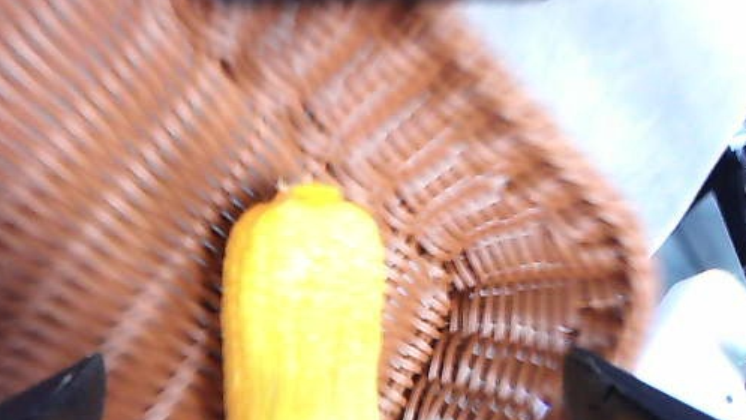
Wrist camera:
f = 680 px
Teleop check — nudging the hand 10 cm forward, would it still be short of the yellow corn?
no
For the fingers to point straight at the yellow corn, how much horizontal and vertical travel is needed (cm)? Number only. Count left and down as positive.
[0.9, 3.6]
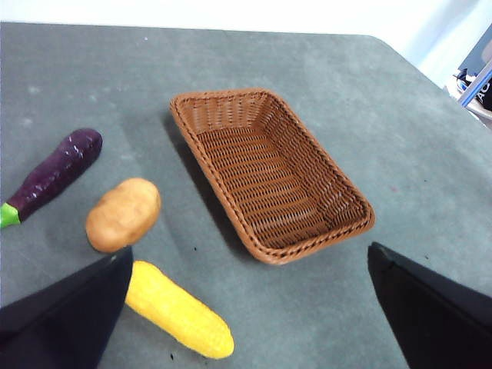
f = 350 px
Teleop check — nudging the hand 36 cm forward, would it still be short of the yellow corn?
no
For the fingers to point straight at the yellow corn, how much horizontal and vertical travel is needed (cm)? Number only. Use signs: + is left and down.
[6.9, 15.4]
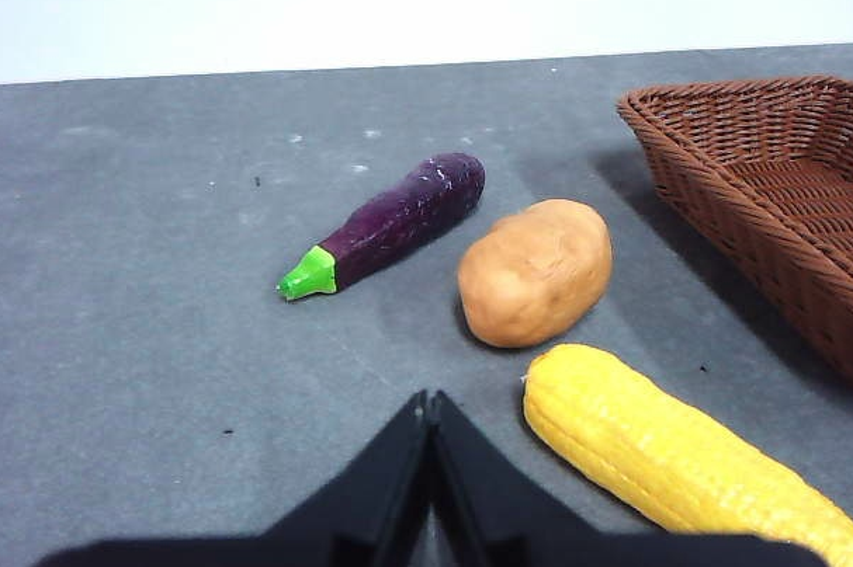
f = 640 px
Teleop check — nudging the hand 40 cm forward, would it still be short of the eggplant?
no
